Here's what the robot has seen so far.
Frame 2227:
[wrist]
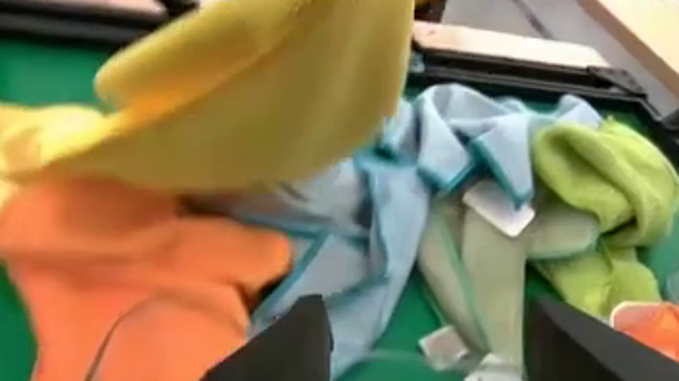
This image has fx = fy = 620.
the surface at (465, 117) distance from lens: 23 inches
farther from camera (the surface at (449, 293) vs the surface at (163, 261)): The surface at (449, 293)
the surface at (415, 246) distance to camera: 17 inches
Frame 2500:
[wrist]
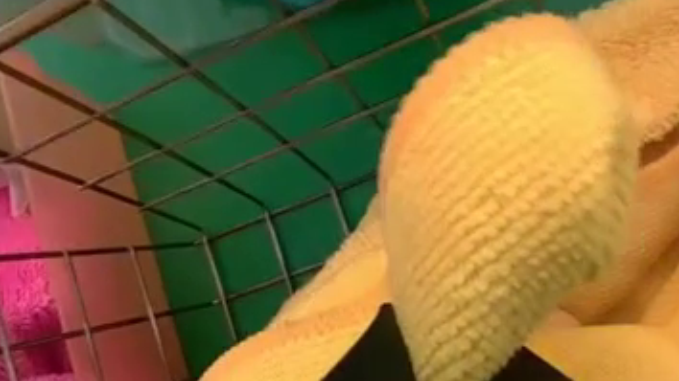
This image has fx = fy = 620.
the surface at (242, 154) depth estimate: 10 inches
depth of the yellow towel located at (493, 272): 3 inches
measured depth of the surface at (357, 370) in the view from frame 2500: 3 inches
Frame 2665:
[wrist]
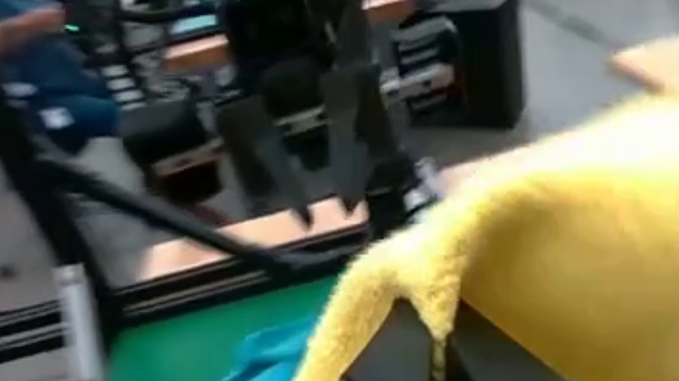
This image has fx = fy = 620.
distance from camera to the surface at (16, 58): 91 inches
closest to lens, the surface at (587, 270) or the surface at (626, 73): The surface at (587, 270)
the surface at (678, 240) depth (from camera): 4 inches
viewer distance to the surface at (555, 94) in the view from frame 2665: 111 inches
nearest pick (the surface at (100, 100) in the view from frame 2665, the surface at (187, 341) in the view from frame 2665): The surface at (187, 341) in the view from frame 2665
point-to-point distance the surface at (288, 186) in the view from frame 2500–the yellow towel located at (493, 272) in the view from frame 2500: 7 inches
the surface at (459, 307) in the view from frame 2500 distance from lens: 3 inches
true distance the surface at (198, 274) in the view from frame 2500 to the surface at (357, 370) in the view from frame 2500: 7 inches
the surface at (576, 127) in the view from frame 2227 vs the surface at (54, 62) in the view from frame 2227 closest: The surface at (576, 127) in the view from frame 2227
